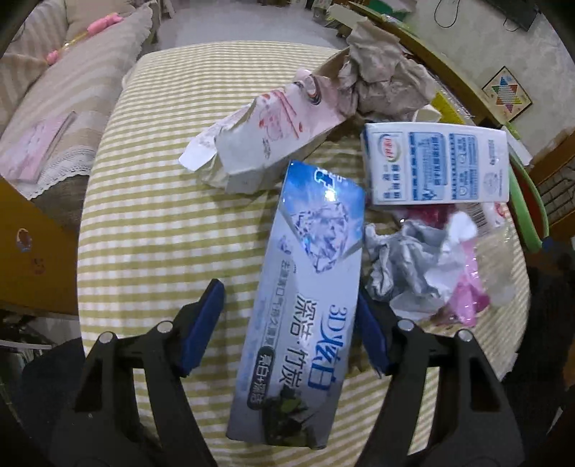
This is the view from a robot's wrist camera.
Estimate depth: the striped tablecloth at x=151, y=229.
11.8 centimeters.
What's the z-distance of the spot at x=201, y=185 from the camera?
13.6 centimeters.
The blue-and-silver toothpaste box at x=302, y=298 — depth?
8.6 centimeters.
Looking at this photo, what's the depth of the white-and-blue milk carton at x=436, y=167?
9.8 centimeters.
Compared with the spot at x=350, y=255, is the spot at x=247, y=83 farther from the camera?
Yes.
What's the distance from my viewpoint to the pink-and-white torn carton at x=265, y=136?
9.7 centimeters.
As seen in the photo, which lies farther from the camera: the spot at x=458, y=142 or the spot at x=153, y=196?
The spot at x=153, y=196.
